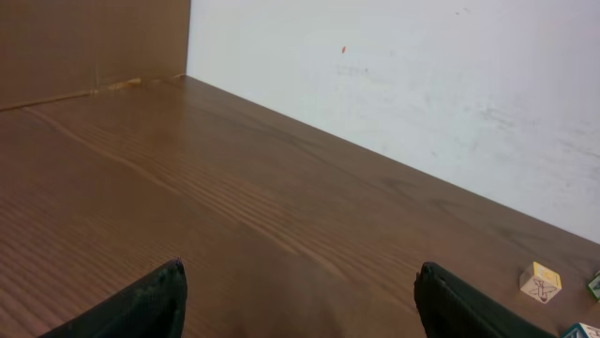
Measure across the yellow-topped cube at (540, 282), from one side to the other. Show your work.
Physical size ~ 4.0 cm
Edge pixels: (532, 296), (549, 268)
Apparent size = sqrt((549 - 532)**2 + (296 - 268)**2) = 33 px
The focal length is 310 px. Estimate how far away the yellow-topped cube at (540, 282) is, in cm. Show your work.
Distance from the camera = focal length * physical size / apparent size = 310 * 4.0 / 33 = 37.6 cm
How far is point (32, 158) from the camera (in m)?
0.357
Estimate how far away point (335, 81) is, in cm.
59.1
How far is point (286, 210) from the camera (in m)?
0.394
